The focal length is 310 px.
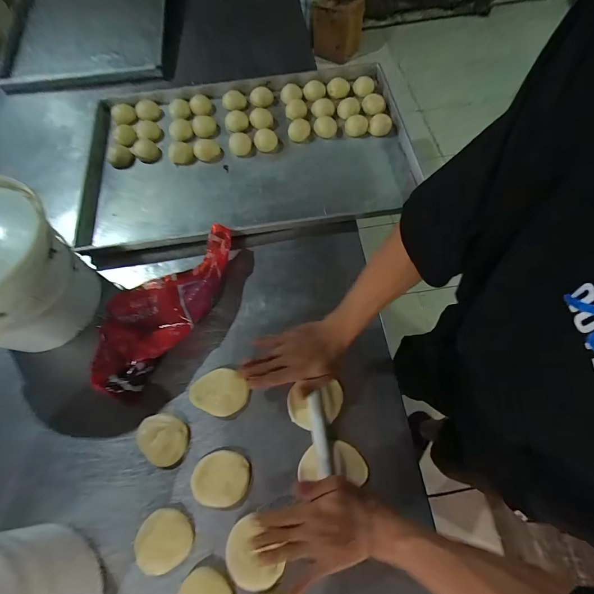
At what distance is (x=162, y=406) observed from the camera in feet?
1.701

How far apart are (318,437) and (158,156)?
679 millimetres

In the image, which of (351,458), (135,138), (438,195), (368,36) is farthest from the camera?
(368,36)

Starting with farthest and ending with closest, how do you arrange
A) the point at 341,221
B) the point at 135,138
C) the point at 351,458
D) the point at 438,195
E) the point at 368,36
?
the point at 368,36 → the point at 135,138 → the point at 341,221 → the point at 351,458 → the point at 438,195

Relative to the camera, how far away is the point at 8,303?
0.423m

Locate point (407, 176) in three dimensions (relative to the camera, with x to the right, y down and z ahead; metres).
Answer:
(0.245, -0.267, 0.693)

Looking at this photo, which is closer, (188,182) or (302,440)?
(302,440)

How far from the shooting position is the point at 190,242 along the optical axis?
0.634 m

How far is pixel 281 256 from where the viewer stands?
0.605 m

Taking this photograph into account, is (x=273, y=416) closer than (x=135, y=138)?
Yes

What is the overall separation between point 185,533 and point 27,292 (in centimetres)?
40.0

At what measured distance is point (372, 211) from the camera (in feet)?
2.027

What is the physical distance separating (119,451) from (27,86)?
97.9 centimetres

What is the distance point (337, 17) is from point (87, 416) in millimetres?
2345

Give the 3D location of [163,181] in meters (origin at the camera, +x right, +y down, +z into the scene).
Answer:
(-0.289, -0.250, 0.679)

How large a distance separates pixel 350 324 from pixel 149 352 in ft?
1.057

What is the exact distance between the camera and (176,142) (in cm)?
70.1

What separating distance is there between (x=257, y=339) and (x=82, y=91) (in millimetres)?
866

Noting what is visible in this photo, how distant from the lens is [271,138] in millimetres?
711

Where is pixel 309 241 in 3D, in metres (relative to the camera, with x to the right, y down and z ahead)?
(0.024, -0.109, 0.612)

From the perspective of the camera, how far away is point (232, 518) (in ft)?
1.492

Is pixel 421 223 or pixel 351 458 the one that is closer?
pixel 421 223

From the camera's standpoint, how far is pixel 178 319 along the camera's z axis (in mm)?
520
